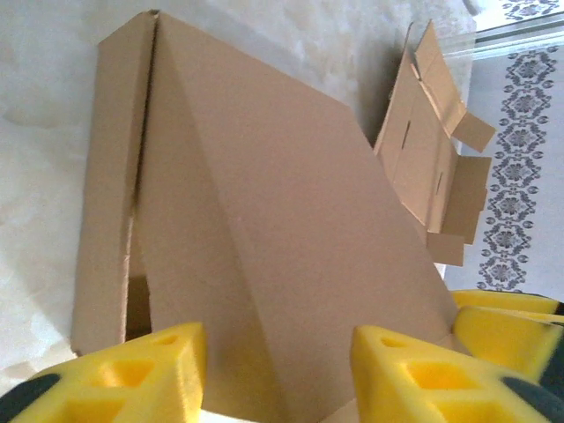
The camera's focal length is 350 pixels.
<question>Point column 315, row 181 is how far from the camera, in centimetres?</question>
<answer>Approx. 15 cm.</answer>
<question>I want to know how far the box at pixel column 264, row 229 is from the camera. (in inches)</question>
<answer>Approx. 4 in.</answer>
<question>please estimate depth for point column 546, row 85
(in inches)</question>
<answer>Approx. 23 in.</answer>
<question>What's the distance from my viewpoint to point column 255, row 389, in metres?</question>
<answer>Approx. 0.09 m.</answer>
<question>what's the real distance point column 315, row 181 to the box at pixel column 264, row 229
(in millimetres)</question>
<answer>Approx. 45 mm.</answer>
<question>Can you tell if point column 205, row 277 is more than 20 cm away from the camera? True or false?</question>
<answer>False.</answer>
